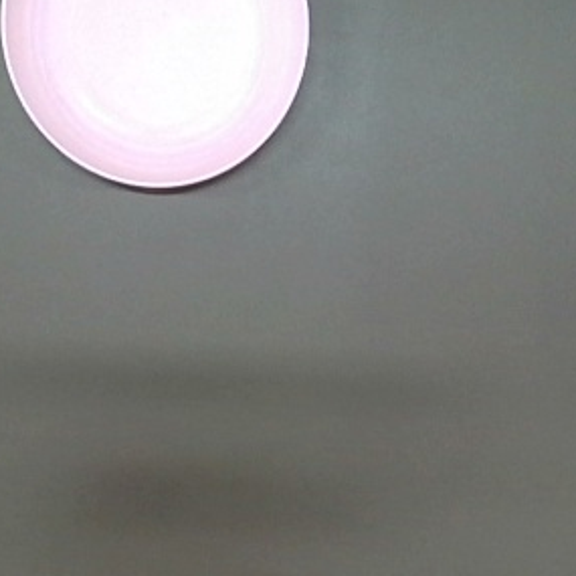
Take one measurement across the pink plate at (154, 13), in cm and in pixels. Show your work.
Actual size ≈ 19.6 cm
Edge pixels: (3, 34), (308, 34)
Size in the image = 308 - 3 = 305 px
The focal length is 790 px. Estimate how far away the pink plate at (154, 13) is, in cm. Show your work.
Depth = focal length · actual size / size in the image = 790 · 19.6 / 305 = 50.8 cm
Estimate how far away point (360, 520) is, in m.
0.595
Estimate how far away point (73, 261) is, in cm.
55.3
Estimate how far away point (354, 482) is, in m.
0.588
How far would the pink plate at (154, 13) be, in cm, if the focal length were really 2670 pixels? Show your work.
Depth = focal length · actual size / size in the image = 2670 · 19.6 / 305 = 171.6 cm
